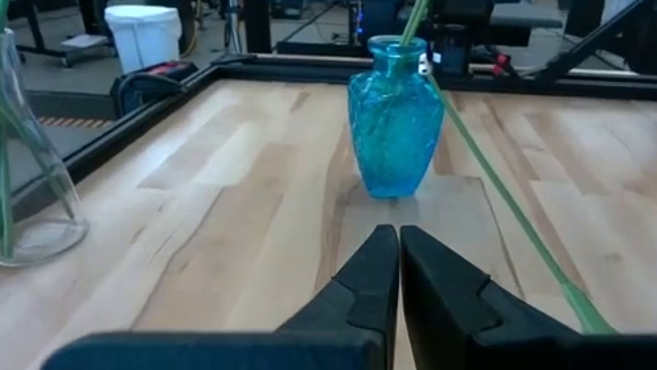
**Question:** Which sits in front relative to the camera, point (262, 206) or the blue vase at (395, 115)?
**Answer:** the blue vase at (395, 115)

